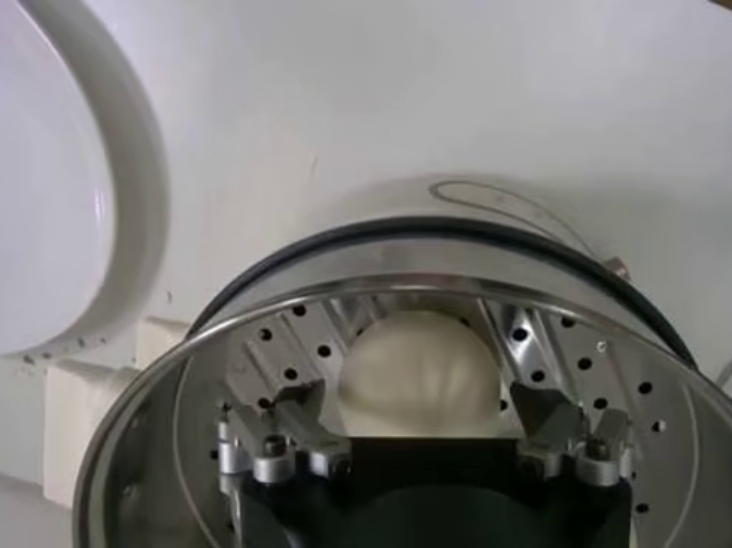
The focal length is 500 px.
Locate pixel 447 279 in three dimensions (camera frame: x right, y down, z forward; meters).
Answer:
(0.030, 0.002, 0.180)

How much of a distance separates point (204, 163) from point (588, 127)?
0.273 m

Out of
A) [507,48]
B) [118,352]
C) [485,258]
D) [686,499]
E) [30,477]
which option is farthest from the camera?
[30,477]

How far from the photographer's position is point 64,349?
0.454 metres

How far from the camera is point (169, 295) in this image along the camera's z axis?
418 mm

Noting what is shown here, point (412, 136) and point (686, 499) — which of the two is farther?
point (412, 136)

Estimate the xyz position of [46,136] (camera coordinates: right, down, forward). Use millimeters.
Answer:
(-229, -99, 369)

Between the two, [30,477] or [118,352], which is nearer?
[118,352]

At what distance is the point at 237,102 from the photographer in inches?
13.82

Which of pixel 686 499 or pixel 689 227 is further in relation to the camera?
pixel 689 227

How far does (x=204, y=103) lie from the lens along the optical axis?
35.5 centimetres

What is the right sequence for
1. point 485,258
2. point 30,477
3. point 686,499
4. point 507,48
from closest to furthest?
1. point 485,258
2. point 686,499
3. point 507,48
4. point 30,477

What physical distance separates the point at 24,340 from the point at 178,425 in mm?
235

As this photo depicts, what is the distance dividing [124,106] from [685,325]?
450 mm

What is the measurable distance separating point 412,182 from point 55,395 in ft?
0.807

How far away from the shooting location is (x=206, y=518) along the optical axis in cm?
29.8

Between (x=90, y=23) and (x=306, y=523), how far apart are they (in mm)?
361

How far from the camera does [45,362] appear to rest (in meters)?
0.463

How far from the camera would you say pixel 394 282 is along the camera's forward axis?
0.181m

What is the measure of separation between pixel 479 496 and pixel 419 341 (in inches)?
3.92

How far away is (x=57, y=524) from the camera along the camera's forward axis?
506 millimetres

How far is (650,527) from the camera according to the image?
0.849 feet

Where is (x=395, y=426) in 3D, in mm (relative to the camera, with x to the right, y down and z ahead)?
(14, 69, 221)
